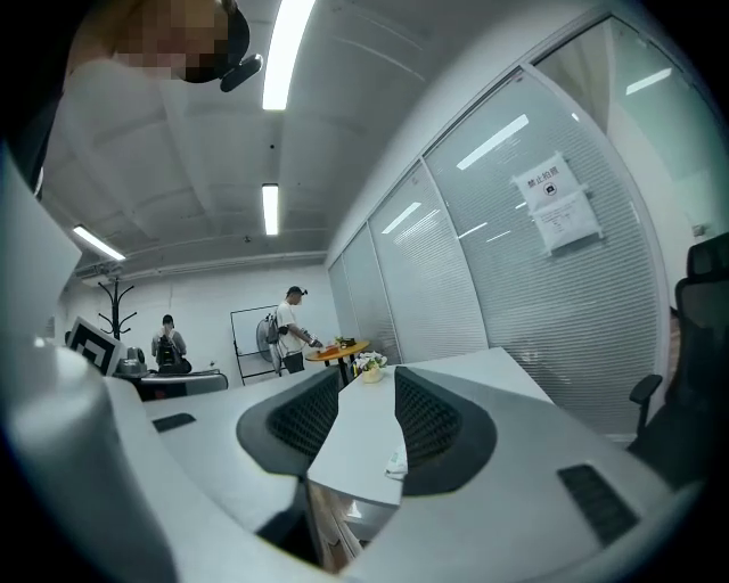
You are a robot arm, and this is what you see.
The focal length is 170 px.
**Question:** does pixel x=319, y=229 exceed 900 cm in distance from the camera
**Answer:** nope

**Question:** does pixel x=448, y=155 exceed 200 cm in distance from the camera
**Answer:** nope

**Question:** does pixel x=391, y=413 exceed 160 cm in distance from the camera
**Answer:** nope

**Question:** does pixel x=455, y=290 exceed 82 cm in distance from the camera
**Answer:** yep

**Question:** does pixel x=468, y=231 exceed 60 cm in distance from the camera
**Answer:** yep

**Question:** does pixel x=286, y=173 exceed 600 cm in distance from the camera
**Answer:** nope

